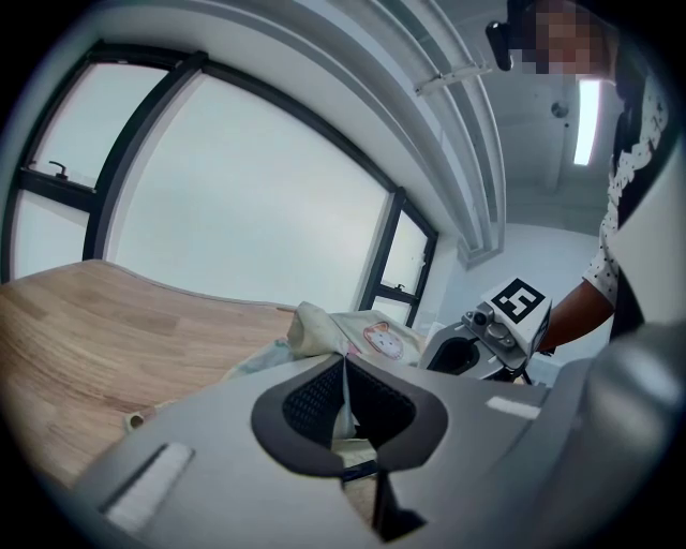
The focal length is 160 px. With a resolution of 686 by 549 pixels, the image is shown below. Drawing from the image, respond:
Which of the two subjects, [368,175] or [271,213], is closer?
[271,213]

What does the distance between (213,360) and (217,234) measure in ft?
2.275

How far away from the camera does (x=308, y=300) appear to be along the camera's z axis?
102.2 cm

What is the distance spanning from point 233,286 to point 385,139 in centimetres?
119.3

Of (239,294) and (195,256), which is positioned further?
(239,294)

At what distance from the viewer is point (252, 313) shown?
16.57 inches

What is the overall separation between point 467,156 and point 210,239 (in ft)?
5.361

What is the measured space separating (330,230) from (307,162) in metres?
0.434

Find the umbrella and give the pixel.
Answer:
(354, 334)

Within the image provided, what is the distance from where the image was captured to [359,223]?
113.5cm

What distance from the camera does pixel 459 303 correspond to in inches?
72.25

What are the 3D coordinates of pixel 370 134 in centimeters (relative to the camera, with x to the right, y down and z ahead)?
(17.9, -82.2, 77.7)

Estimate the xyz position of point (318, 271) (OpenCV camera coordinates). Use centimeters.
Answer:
(-13.6, -0.7, 102.4)

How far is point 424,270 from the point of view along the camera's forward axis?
171.8cm

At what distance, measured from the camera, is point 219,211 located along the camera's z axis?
641 millimetres

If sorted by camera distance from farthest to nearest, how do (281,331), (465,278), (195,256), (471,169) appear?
1. (465,278)
2. (471,169)
3. (195,256)
4. (281,331)

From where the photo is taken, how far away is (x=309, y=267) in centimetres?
98.0

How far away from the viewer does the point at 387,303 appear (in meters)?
1.468
